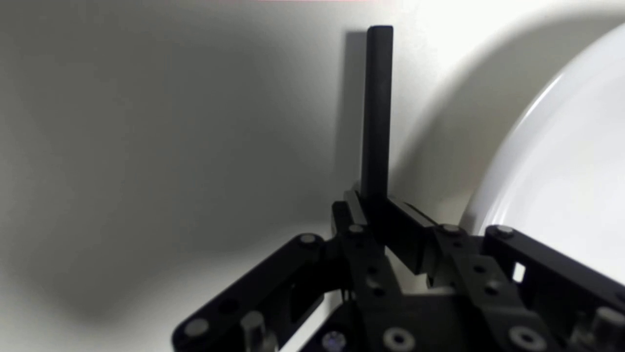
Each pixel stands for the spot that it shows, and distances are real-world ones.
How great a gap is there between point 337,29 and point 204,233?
0.11m

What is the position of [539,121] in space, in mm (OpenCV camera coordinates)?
(102, -24, 147)

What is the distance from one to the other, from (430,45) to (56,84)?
0.528 feet

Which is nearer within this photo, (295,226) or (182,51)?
(182,51)

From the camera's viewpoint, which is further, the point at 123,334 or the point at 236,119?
the point at 123,334

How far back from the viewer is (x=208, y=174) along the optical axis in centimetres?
15.8

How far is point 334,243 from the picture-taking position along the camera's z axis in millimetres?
125

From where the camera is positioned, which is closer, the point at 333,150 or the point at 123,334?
the point at 333,150

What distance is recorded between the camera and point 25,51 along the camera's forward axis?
136 millimetres

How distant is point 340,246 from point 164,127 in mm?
94

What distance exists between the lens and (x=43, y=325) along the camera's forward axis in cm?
17.4

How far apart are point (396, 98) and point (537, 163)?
0.262 feet

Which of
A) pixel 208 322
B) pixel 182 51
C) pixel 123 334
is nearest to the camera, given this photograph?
pixel 208 322

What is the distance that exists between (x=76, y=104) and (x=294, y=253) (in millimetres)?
114

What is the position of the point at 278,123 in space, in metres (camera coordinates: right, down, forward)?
(-0.013, -0.024, 0.153)

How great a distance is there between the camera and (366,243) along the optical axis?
11.2cm

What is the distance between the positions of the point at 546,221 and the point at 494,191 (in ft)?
0.15

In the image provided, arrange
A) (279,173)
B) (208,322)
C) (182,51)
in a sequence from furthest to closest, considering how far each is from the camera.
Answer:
(279,173)
(182,51)
(208,322)

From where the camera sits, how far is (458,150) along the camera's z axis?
6.44 inches

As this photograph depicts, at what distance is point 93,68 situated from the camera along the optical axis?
140mm

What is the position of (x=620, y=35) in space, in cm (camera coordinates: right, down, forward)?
(12.5, -5.6, 13.4)

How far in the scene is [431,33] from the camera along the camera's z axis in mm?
146

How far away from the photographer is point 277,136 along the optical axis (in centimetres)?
15.5
